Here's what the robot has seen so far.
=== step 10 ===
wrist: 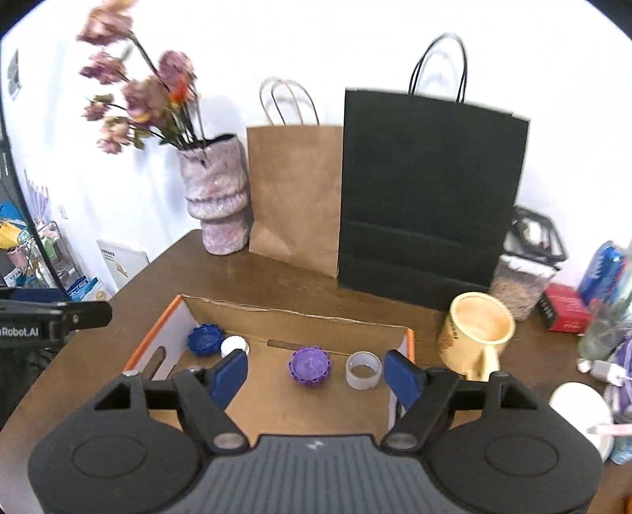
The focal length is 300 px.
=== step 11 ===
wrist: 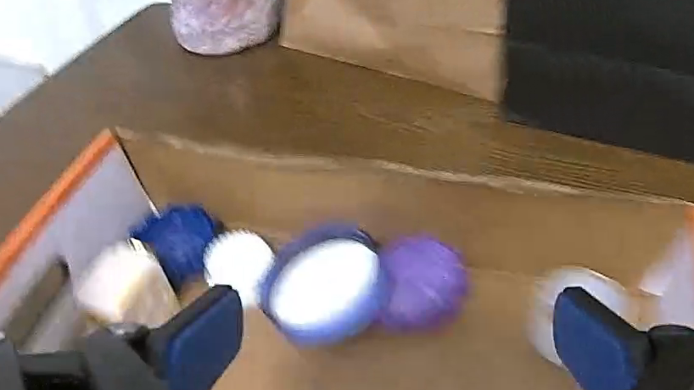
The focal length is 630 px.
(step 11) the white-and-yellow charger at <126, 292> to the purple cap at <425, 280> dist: 15.1 cm
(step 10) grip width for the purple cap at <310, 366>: 5.4 cm
